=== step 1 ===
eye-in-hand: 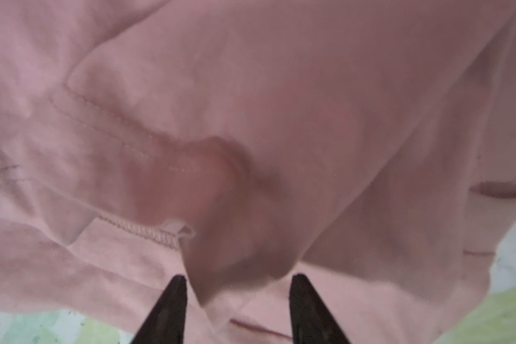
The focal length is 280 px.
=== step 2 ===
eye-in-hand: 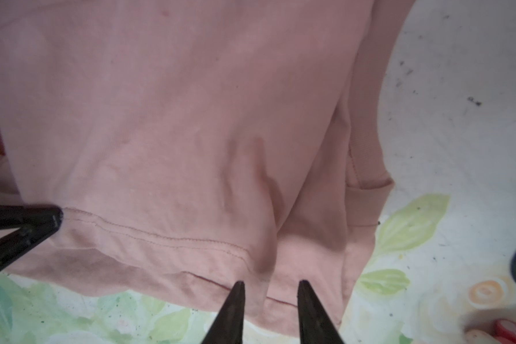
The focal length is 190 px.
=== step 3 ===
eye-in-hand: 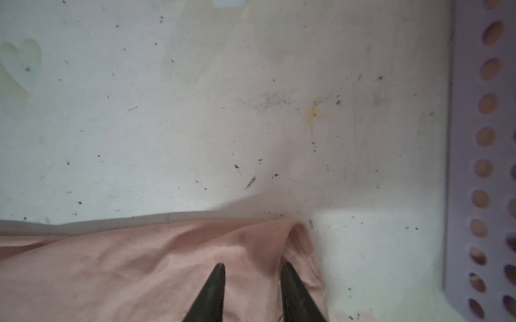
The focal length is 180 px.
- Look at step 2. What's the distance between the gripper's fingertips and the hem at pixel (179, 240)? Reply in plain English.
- The fingertips are 7 cm from the hem at pixel (179, 240).
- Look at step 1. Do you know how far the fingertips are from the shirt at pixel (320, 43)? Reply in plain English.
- Around 8 cm to the shirt at pixel (320, 43).
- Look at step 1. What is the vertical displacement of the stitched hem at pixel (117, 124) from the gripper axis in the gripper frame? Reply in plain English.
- Roughly 5 cm up.
